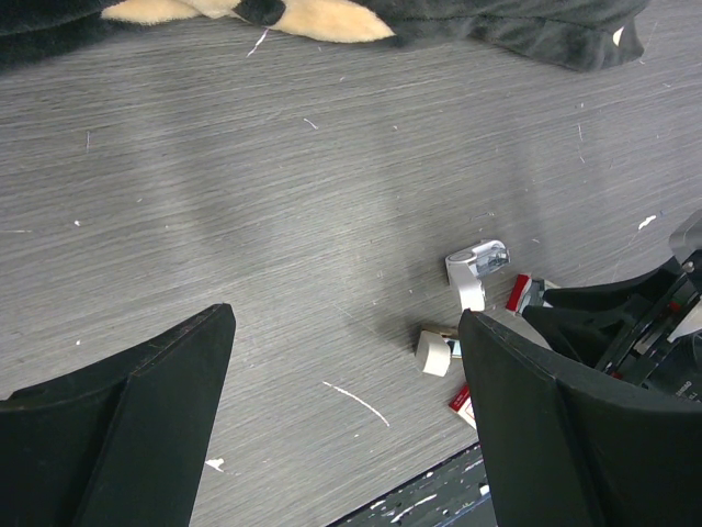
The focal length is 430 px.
Is distance camera to the point at x=306, y=283 smaller than 5in? Answer: No
For this image, determine the depth of the point at x=123, y=266. Measure in inches. Answer: 10.4in
Find the distance between the point at x=2, y=233 and the camera. Measure in inches. Answer: 9.3in
Tell me how far into the scene the point at x=590, y=138 sits, measured from the camera. Measure in inches. Answer: 16.6in
Could you estimate how far the point at x=108, y=508 is from the camera (inches)? Answer: 3.0in
